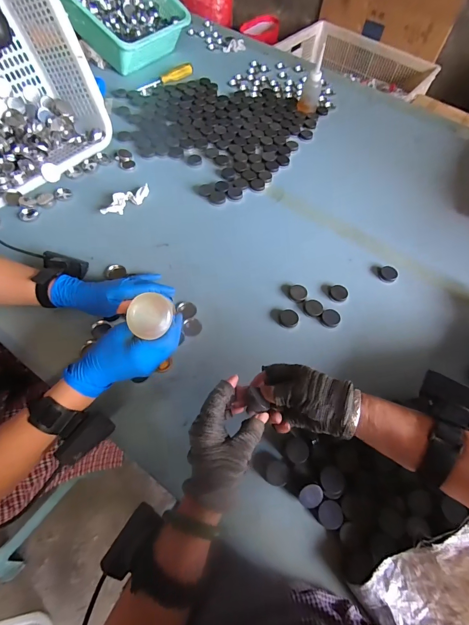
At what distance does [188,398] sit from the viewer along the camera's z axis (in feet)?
1.634

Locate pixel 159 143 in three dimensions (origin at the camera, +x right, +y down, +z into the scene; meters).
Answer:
(-0.186, -0.420, 0.797)

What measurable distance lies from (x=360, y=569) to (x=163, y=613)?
0.244 metres

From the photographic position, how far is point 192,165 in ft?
2.492

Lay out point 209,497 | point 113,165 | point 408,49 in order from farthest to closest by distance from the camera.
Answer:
point 408,49 > point 113,165 > point 209,497

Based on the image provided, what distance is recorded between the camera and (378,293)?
625 mm

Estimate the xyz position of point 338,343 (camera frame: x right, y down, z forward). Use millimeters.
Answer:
(185, 55, 571)

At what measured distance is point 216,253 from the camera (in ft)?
2.127

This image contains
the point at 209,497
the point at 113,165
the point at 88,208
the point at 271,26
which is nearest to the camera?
the point at 209,497

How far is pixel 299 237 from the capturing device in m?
0.670

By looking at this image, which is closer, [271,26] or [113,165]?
[113,165]

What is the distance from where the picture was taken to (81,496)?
3.187 feet

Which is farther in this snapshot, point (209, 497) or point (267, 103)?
point (267, 103)

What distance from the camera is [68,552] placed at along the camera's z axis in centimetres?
92.8

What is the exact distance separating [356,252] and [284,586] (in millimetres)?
567

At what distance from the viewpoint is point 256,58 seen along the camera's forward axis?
1.054m

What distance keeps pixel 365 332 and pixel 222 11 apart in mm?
2465

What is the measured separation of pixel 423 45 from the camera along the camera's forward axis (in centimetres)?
172.0

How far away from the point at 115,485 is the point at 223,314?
2.652 ft

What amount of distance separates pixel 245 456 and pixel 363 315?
377 mm

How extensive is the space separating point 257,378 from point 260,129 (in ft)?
2.359

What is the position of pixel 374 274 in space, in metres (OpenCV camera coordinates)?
(0.284, -0.077, 0.649)

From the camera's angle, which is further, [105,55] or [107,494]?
[107,494]
